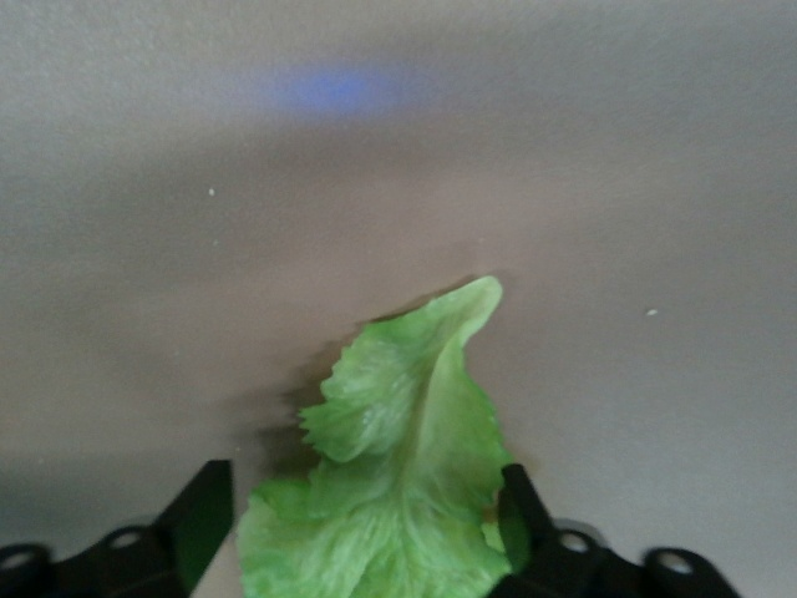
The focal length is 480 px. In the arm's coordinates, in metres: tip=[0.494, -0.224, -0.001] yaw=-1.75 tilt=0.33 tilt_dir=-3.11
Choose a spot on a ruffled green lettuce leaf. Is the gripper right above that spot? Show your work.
Ruffled green lettuce leaf: pixel (399, 472)
Where the gripper would land: (369, 476)
Error right in the image: about 0.009 m
Error up in the image: about 0.010 m
Image right, in the arm's axes = (cos(yaw), sin(yaw)) = (cos(-1.75), sin(-1.75)) = (-0.178, -0.984)
Image up, in the arm's axes = (-sin(yaw), cos(yaw)) = (0.984, -0.178)
Move = error right * image right + error up * image up = 0.009 * (-0.178, -0.984) + 0.010 * (0.984, -0.178) = (0.008, -0.011) m
Target = tip + move = (0.494, -0.224) + (0.008, -0.011) = (0.502, -0.235) m
Length of the move = sqrt(0.008^2 + (-0.011)^2) = 0.014 m
Lined up (within 0.02 m)? 0.014 < 0.02, so yes
